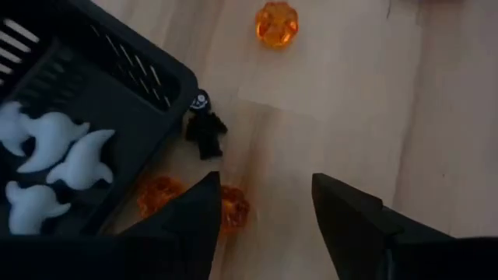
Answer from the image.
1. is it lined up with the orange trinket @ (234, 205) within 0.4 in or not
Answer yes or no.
no
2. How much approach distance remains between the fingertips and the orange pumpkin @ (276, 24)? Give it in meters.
Something like 0.054 m.
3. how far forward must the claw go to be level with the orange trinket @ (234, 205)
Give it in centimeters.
About 1.0 cm, forward only.
